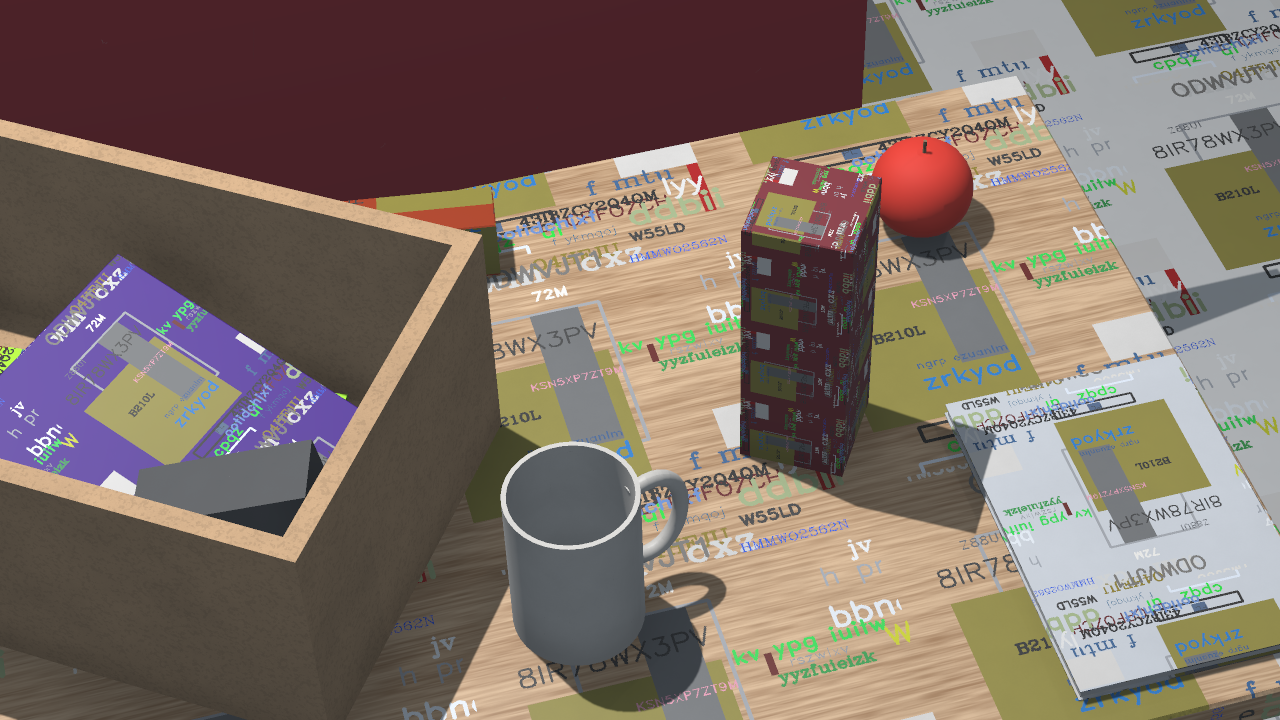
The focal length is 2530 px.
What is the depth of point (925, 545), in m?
1.55
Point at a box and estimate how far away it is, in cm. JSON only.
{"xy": [807, 313], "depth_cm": 149.0}
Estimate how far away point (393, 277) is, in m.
1.54
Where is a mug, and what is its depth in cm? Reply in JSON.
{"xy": [587, 580], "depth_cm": 143.7}
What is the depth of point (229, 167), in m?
2.16
